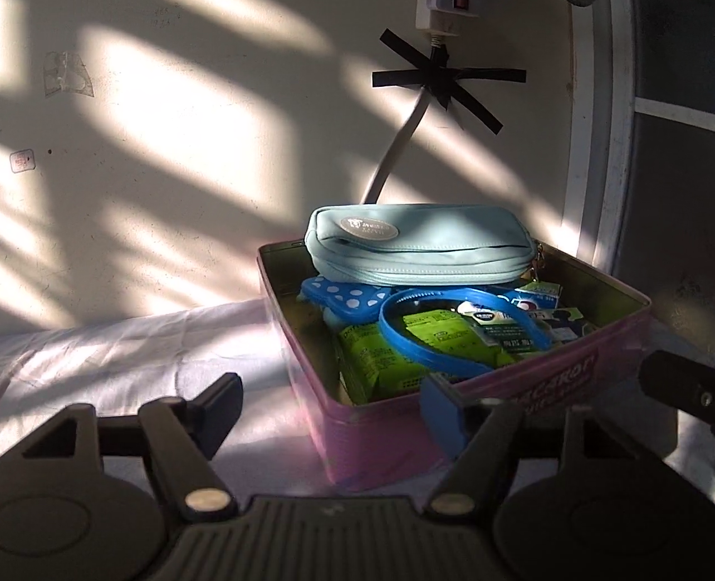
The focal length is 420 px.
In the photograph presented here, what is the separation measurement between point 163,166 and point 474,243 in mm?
336

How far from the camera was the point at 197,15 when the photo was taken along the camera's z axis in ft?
1.125

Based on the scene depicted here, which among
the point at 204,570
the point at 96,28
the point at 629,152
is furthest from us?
the point at 629,152

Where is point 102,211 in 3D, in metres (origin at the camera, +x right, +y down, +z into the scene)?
(-0.287, -0.089, 0.398)

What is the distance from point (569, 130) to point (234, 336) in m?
0.575

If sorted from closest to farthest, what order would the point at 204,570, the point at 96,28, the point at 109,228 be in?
the point at 204,570
the point at 96,28
the point at 109,228

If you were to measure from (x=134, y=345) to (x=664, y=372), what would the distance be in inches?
17.71

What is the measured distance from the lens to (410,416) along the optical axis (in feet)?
0.735

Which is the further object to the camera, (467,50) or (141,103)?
(467,50)

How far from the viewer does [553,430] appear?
0.089 metres

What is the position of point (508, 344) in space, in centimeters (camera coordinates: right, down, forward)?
(12.8, 4.5, 33.2)

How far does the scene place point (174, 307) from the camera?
478 mm

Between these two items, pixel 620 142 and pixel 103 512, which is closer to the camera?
pixel 103 512

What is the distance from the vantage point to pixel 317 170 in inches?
18.34

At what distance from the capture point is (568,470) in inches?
2.60

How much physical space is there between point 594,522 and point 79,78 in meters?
0.504

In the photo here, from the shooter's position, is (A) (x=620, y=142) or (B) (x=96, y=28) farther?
(A) (x=620, y=142)

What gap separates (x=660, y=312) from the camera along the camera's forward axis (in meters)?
0.512

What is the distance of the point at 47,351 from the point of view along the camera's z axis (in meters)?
0.373

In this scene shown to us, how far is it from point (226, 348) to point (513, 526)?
14.73 inches

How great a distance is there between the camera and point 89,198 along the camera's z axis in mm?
386

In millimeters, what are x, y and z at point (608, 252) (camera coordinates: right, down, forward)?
(414, -61, 591)

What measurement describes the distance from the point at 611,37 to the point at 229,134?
22.81 inches
